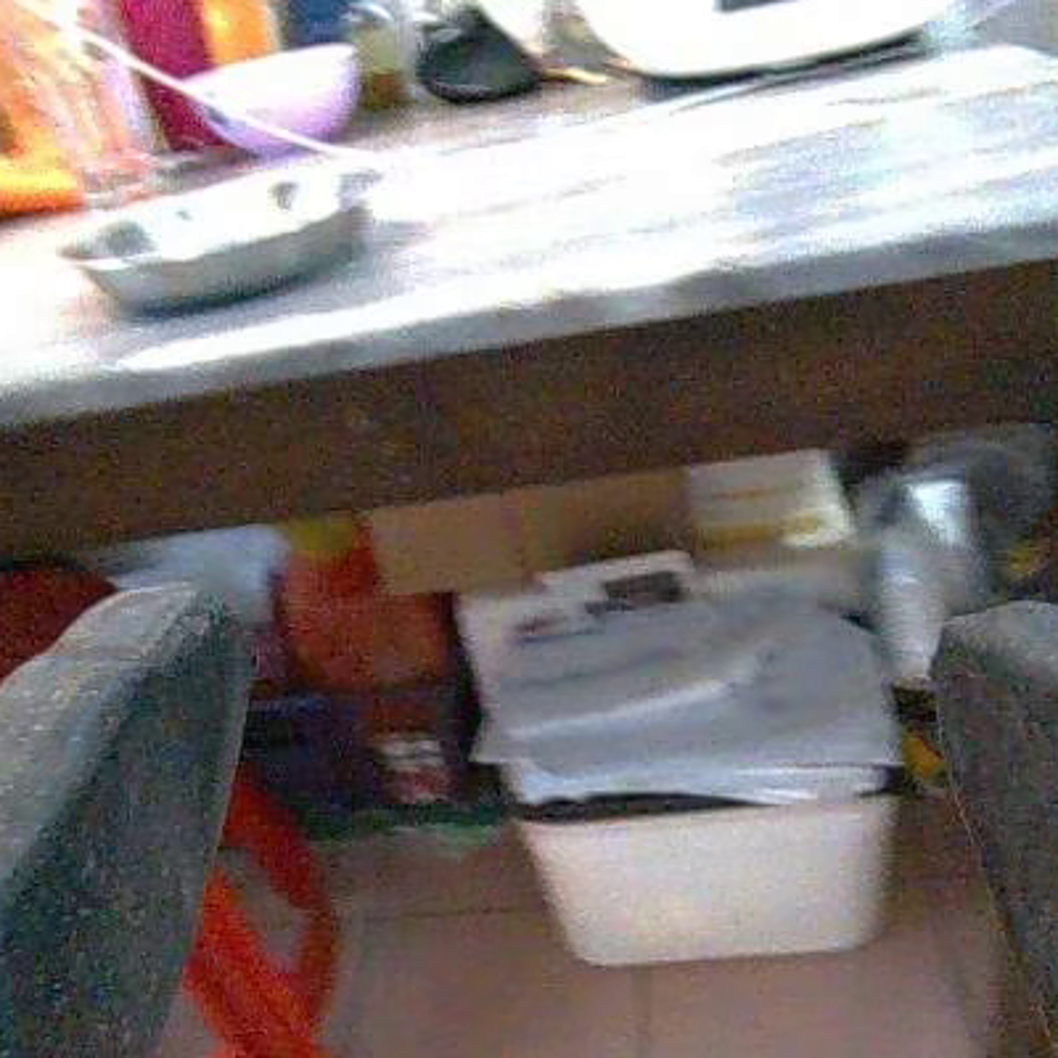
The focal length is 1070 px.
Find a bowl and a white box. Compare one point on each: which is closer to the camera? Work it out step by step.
Bowl: at (305, 91), depth ≈ 84.7 cm
White box: at (739, 879), depth ≈ 94.3 cm
Depths: 84.7 < 94.3
Closer to the camera: bowl
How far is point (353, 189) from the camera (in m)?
0.550
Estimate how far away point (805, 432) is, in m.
0.466
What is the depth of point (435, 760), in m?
1.204
